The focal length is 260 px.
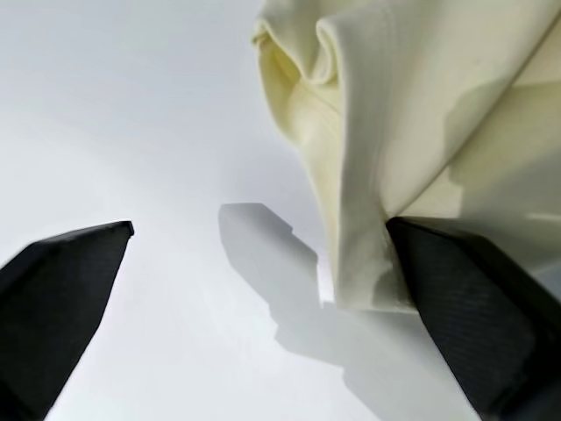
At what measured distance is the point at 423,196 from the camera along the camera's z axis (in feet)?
0.30

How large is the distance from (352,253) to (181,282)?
9.1 centimetres

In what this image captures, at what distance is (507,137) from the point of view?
0.08 metres

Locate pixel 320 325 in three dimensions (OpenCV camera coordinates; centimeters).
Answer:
(1.7, 4.3, 11.1)

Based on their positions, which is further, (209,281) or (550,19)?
(209,281)

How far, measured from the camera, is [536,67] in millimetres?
80

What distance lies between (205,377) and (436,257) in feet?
0.38

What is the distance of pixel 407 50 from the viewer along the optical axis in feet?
0.25

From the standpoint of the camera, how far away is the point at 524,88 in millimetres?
81

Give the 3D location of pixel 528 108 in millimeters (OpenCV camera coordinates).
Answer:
(77, -35, 81)

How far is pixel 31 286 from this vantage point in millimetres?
56

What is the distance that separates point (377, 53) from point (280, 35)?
0.04 metres

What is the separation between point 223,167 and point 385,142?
8.1cm

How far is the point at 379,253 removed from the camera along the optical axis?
0.09 metres

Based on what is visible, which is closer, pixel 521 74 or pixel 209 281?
pixel 521 74

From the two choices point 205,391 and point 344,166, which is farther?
point 205,391

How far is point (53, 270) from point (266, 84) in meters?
0.10

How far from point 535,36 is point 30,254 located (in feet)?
0.48

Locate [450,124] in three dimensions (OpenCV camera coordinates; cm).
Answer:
(4.9, -2.8, 7.7)

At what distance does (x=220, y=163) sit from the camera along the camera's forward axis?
0.14m

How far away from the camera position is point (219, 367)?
124 millimetres
